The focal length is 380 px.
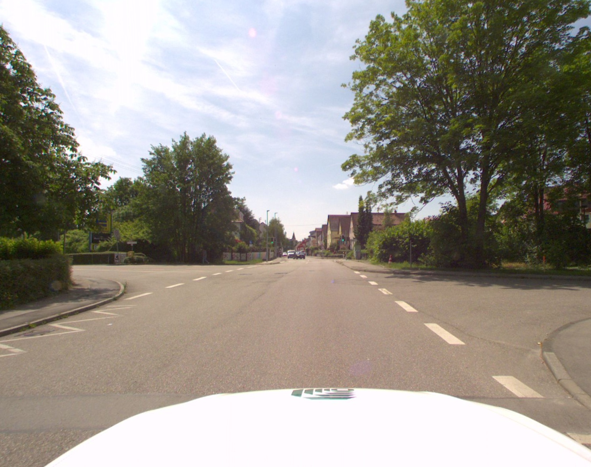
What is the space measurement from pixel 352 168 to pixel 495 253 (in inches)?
351

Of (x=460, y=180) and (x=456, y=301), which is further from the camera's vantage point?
(x=460, y=180)

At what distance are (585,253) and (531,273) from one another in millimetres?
7459

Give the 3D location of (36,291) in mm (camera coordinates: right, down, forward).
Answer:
(-7383, 1666, 11466)

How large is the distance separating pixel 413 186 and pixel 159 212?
91.8 ft

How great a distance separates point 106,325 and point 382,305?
6.24 metres

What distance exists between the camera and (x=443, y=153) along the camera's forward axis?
17671 mm

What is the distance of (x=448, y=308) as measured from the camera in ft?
29.7

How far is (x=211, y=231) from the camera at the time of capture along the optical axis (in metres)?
43.6

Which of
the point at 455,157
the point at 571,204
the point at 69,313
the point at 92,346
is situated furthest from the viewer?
the point at 571,204

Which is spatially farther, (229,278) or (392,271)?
(392,271)

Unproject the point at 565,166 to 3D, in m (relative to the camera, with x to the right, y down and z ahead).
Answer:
(17.09, -4.18, 23.32)

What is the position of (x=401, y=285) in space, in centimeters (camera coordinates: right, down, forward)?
(413, 198, 1448)

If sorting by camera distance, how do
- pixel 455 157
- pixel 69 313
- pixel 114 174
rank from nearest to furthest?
pixel 69 313 < pixel 114 174 < pixel 455 157

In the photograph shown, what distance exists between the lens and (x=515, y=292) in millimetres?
11475

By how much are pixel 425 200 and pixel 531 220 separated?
8.69 m

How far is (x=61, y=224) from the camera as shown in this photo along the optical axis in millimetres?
15181

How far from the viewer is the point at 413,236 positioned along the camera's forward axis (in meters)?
28.1

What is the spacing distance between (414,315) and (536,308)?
2.99m

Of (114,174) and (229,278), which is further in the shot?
(229,278)

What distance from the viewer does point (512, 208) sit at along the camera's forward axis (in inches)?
1042

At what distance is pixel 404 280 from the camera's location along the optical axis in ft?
54.4

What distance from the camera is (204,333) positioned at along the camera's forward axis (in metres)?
6.83
